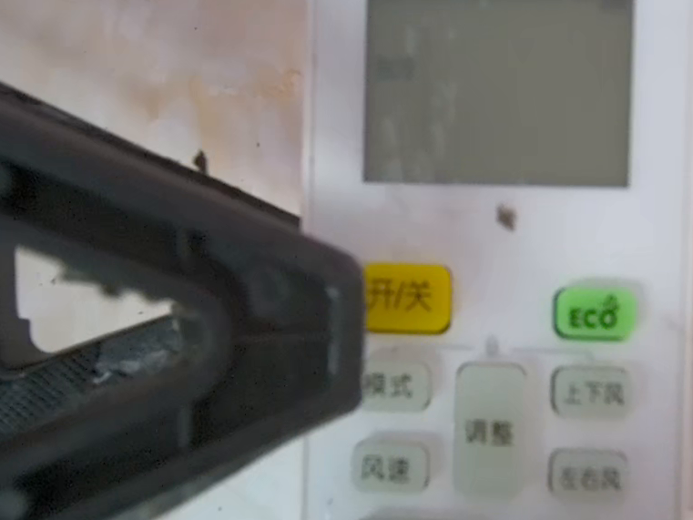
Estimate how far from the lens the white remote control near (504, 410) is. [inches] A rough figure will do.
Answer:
3 in
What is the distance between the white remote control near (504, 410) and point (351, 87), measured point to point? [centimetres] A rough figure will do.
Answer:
5 cm
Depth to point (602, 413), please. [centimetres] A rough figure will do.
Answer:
7 cm
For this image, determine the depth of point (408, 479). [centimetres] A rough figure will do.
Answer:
8 cm
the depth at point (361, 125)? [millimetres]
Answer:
84 mm
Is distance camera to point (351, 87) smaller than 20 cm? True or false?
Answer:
true
